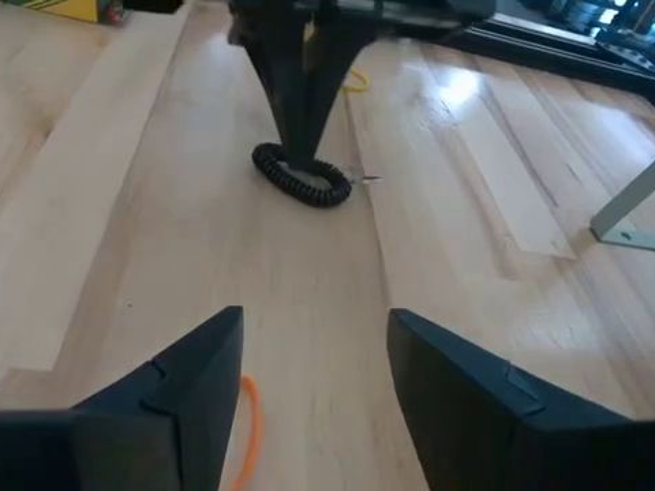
[request] When you look at this photo, can you tell me which of the two, the spot at (435, 261) or the spot at (360, 341), is positioned farther away from the camera that took it? Format: JSON
[reply] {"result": "spot at (435, 261)"}
[request] When you look at this photo, can you tell me which of the two, the spot at (396, 143) or the spot at (135, 171), is positioned farther away from the camera that took it? Format: JSON
[reply] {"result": "spot at (396, 143)"}
[request] When you look at this photo, can you tell me which of the two, the spot at (109, 270) or the spot at (269, 131), is positioned farther away from the camera that took it? Format: JSON
[reply] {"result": "spot at (269, 131)"}
[request] Tell me how far into the scene the spot at (251, 213) sits, measured from the camera. (Unit: inches) Format: JSON
[reply] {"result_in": 9.2}
[request] Roughly how far is the spot at (135, 171) from the spot at (435, 261) in the actual scene? (Unit: inches) Format: JSON
[reply] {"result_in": 6.7}
